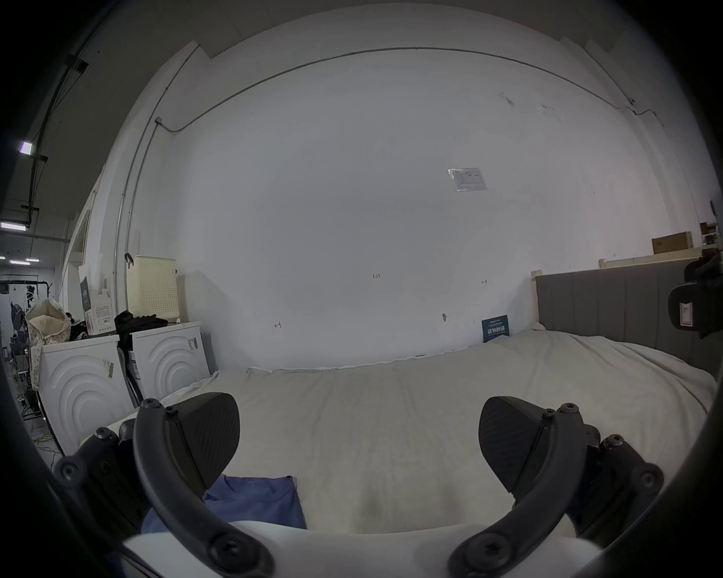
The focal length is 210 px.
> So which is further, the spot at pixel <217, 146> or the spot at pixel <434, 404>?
the spot at pixel <217, 146>
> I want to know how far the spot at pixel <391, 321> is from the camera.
1.174 m
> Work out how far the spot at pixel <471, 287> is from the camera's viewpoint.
1.122 m
